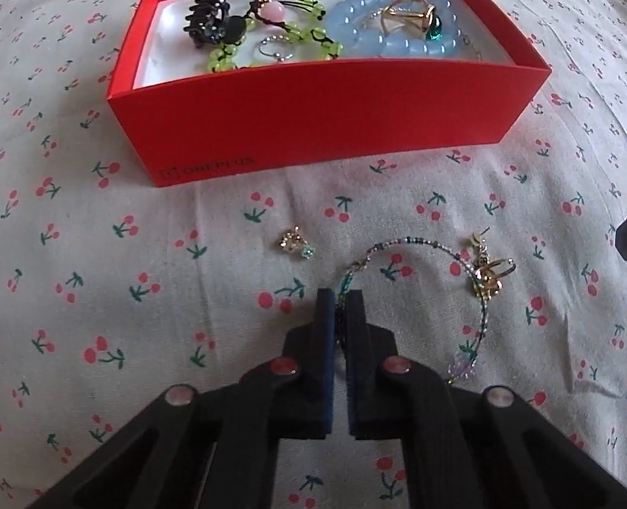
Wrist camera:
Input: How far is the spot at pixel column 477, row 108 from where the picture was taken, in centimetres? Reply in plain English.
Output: The spot at pixel column 477, row 108 lies at roughly 12.4 centimetres from the camera.
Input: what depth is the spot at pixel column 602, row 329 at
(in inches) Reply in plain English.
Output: In camera coordinates, the spot at pixel column 602, row 329 has a depth of 4.5 inches.
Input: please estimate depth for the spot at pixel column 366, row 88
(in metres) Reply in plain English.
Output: From the viewpoint of this photo, the spot at pixel column 366, row 88 is 0.105 metres away.
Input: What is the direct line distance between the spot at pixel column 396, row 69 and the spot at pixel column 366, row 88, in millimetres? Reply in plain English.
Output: distance from the spot at pixel column 396, row 69 to the spot at pixel column 366, row 88 is roughly 13 millimetres
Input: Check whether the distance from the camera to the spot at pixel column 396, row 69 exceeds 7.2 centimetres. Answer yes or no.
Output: yes
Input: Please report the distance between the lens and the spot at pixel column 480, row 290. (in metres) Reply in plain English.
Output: From the lens, the spot at pixel column 480, row 290 is about 0.128 metres away.
